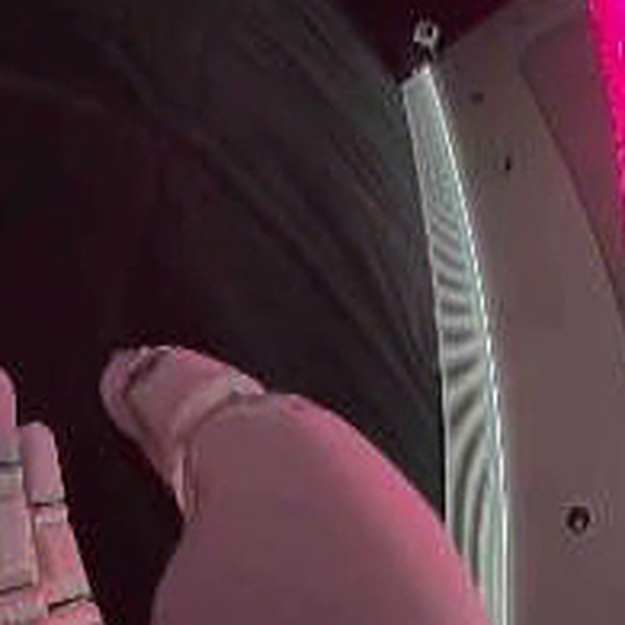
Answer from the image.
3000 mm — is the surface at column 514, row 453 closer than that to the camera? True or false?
true
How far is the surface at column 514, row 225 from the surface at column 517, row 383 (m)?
Straight line: 0.796 m.
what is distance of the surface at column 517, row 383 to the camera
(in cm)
Its depth is about 211.1 cm.
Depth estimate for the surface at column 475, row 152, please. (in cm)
That's 293.4 cm.
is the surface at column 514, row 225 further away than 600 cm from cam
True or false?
false
